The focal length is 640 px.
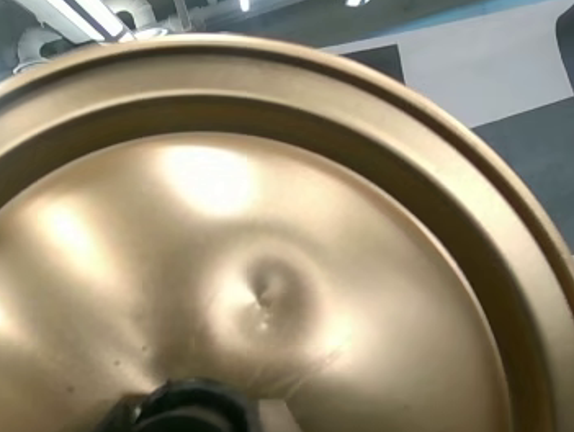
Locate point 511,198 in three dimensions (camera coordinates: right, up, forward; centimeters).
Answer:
(5.1, 0.4, 14.8)

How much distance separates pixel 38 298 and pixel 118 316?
1.9 cm

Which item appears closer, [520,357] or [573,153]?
[520,357]

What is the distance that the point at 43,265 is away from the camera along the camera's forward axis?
14.4 centimetres

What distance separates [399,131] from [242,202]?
1.56 inches

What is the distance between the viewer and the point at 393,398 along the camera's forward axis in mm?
143

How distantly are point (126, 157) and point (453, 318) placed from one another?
85 mm

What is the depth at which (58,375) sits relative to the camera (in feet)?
0.456

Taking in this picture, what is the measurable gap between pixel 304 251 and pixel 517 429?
0.064 m

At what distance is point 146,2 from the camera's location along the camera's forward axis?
16.178 feet

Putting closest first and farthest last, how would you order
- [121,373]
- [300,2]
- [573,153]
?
[121,373], [573,153], [300,2]

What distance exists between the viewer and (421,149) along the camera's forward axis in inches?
5.87

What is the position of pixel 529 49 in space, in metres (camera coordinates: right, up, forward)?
(0.249, 0.171, 0.681)

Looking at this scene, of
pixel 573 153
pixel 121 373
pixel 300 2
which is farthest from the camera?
pixel 300 2

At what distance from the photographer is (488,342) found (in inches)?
5.79

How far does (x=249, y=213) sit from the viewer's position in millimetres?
148

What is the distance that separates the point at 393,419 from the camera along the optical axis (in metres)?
0.142

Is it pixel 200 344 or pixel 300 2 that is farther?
pixel 300 2

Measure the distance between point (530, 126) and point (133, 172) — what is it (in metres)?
0.608

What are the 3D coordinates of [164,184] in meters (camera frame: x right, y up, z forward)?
(-0.029, 0.007, 0.149)

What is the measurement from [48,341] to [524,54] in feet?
2.127

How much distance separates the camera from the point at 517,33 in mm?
682

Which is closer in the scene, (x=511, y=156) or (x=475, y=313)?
(x=475, y=313)
